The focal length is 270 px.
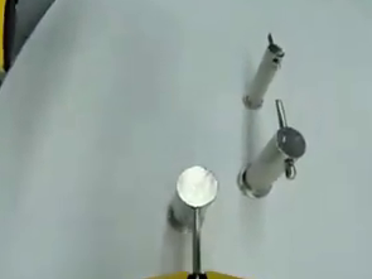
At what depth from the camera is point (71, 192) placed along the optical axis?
180 millimetres

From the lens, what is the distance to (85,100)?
0.219 m

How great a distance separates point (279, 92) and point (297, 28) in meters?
0.126

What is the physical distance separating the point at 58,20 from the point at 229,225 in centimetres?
28.8

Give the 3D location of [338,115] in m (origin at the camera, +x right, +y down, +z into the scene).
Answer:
(0.152, -0.026, 0.236)

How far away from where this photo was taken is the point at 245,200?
0.618 feet

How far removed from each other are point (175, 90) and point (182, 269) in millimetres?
146

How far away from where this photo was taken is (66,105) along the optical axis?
215 millimetres

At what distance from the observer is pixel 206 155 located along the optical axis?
0.666 feet

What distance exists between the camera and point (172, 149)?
0.666 feet

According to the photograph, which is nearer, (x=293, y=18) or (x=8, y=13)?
(x=8, y=13)

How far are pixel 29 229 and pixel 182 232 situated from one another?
112 millimetres

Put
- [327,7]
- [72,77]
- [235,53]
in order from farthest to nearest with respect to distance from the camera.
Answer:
[327,7] > [235,53] > [72,77]

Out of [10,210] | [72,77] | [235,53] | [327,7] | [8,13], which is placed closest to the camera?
[8,13]

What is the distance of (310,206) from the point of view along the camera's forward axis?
0.189 m

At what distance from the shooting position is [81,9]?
11.16 inches

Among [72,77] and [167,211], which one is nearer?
[167,211]

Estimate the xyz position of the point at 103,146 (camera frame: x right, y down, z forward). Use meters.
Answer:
(-0.064, 0.005, 0.199)

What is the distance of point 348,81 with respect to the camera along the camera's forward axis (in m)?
0.263

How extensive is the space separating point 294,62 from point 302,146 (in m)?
0.163

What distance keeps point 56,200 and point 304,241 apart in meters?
0.187

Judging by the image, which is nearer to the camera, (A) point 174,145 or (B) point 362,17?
(A) point 174,145

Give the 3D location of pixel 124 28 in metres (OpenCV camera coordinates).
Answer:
(-0.067, -0.121, 0.267)
